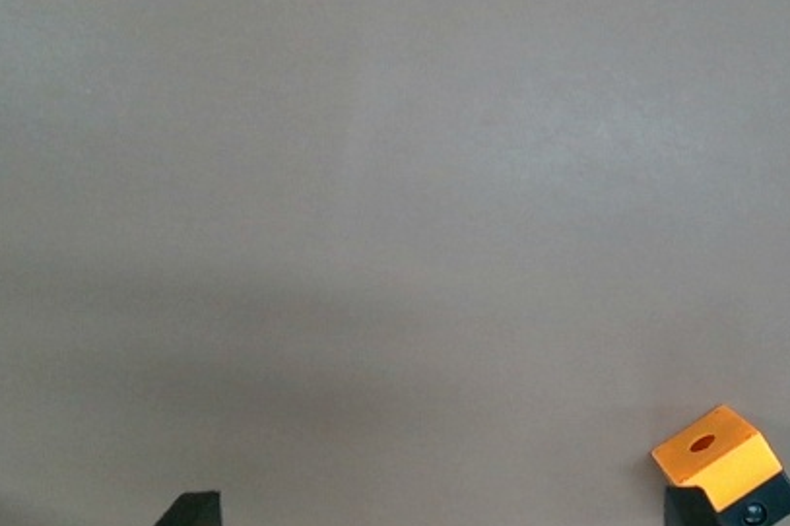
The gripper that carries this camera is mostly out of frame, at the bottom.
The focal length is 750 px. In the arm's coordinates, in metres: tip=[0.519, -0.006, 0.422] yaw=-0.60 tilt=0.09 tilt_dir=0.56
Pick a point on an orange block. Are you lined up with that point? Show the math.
Orange block: at (719, 457)
Where the gripper would land: (454, 288)
Error right in the picture: about 0.189 m
Error up in the picture: about -0.119 m
Picture right, in the arm's axes = (cos(yaw), sin(yaw)) = (cos(-0.60), sin(-0.60)) = (0.825, -0.565)
Picture up, in the arm's axes = (-sin(yaw), cos(yaw)) = (0.565, 0.825)
Move = error right * picture right + error up * picture up = 0.189 * (0.825, -0.565) + (-0.119) * (0.565, 0.825) = (0.089, -0.205) m
Target = tip + move = (0.519, -0.006) + (0.089, -0.205) = (0.608, -0.211) m
Distance to move = sqrt(0.089^2 + (-0.205)^2) = 0.223 m
Lined up (within 0.02 m)? 0.223 >= 0.02, so no
